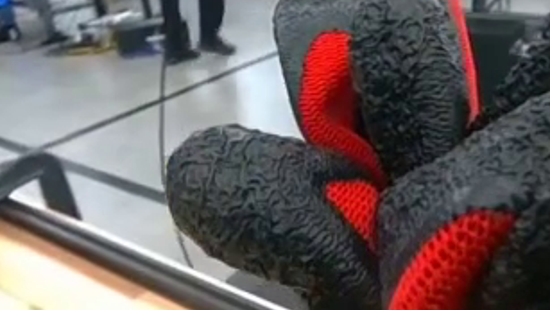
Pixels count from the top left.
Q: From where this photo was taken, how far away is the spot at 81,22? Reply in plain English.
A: Measured from the camera, the spot at 81,22 is 499cm away.
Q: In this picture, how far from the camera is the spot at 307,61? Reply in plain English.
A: The camera's distance to the spot at 307,61 comes out to 9cm.
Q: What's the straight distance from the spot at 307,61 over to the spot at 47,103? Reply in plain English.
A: The spot at 47,103 lies at a distance from the spot at 307,61 of about 398cm.
